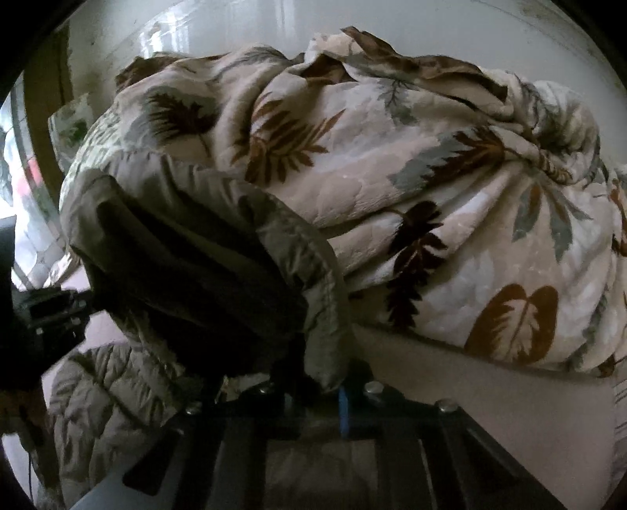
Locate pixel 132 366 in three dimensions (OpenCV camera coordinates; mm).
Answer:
(-225, 110, 217)

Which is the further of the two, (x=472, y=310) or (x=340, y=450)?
(x=472, y=310)

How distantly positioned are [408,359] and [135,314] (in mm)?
299

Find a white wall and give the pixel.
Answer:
(255, 27)

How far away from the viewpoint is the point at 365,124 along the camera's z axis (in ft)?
0.69

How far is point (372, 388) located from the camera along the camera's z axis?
3.07 inches

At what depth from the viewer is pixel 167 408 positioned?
18.9 centimetres

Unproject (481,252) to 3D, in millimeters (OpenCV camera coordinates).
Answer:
(156, -22, 193)

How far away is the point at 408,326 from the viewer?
0.25 metres

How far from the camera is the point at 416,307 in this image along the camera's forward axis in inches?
9.40

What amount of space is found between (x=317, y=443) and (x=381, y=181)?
0.780 feet

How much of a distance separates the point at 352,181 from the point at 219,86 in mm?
249

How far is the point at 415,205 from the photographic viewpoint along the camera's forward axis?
198mm

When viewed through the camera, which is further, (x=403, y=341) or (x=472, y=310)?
(x=403, y=341)

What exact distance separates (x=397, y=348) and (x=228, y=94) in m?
0.39

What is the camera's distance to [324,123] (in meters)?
0.23

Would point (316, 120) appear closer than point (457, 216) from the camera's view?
No

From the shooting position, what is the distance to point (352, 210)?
0.688 ft
